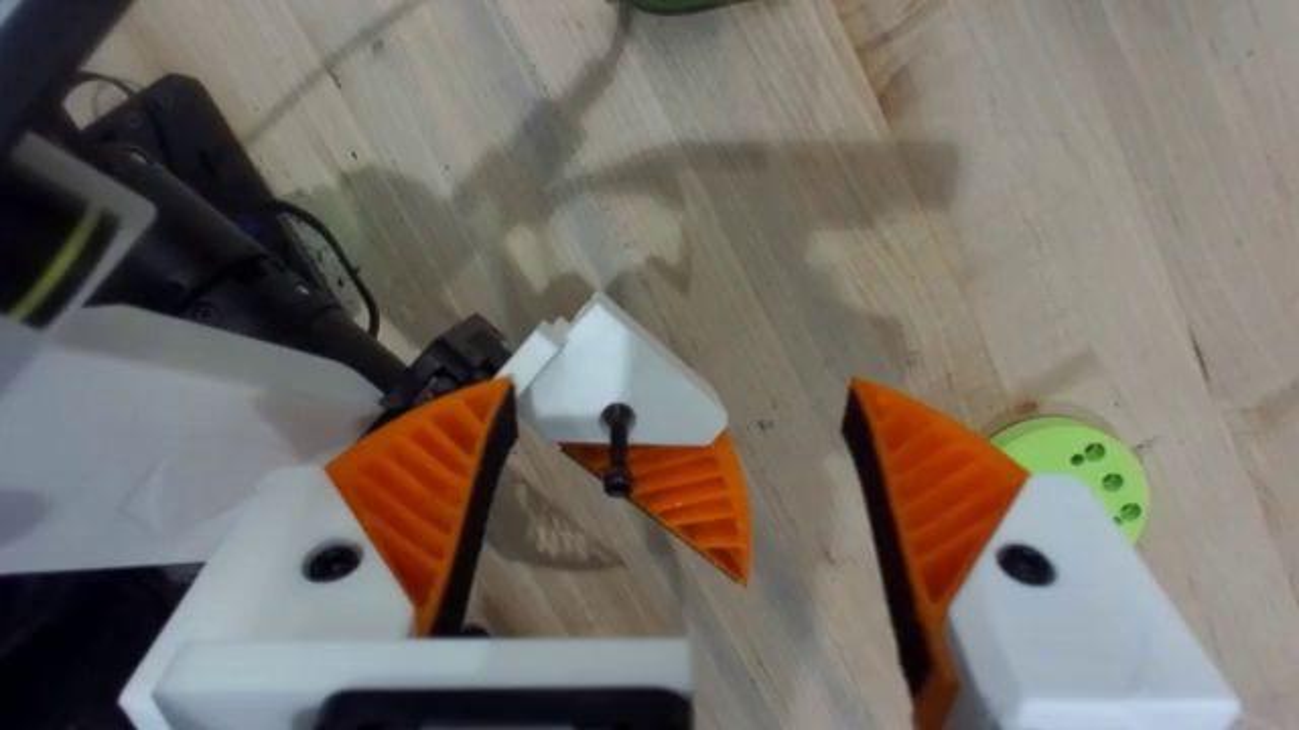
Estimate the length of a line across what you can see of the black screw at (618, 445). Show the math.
Real size ≈ 2.6 cm
Edges: (618, 402), (618, 495)
Size in pixels = 495 - 402 = 93 px
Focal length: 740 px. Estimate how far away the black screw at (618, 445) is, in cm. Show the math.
Distance = focal length * real size / size in pixels = 740 * 2.6 / 93 = 20.7 cm
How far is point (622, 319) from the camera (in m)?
0.21
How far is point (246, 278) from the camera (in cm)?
20.6
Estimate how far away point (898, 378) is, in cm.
37.3
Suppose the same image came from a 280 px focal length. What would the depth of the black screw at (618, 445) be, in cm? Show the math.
Distance = focal length * real size / size in pixels = 280 * 2.6 / 93 = 7.8 cm
